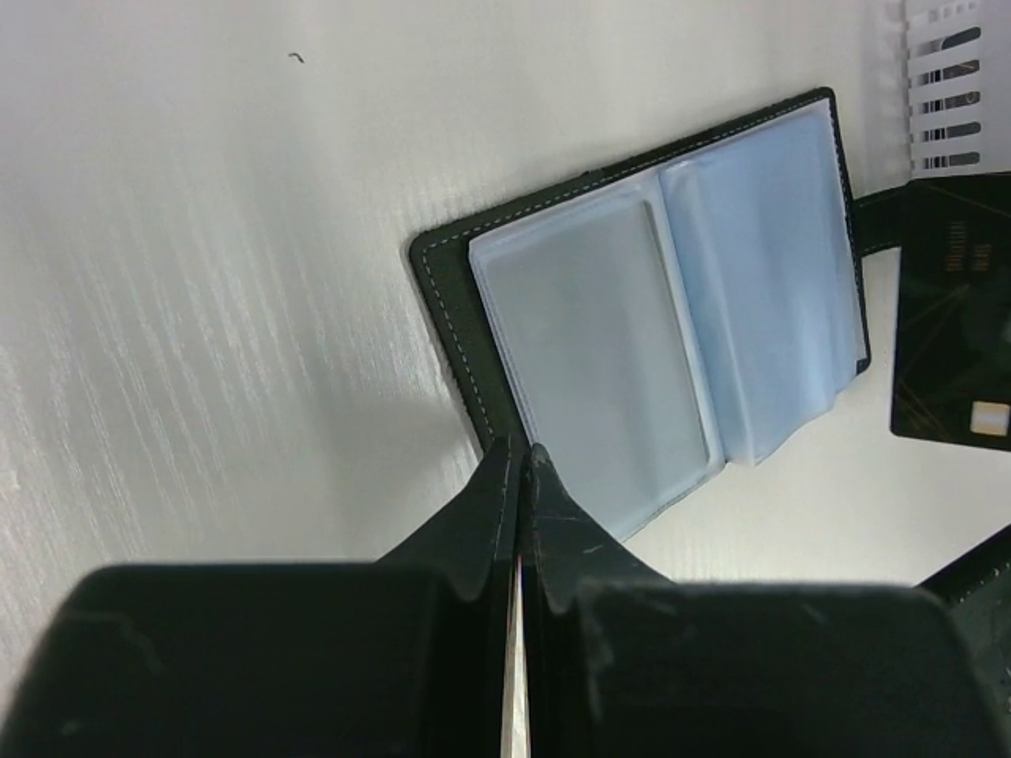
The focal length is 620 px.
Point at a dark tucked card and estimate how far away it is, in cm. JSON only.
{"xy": [953, 340], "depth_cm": 18.4}
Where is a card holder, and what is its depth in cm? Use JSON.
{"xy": [654, 315], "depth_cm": 18.0}
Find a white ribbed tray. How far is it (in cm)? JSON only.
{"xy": [956, 40], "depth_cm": 20.4}
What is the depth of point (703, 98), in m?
0.182
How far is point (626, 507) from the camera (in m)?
0.186
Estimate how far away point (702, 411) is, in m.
0.194
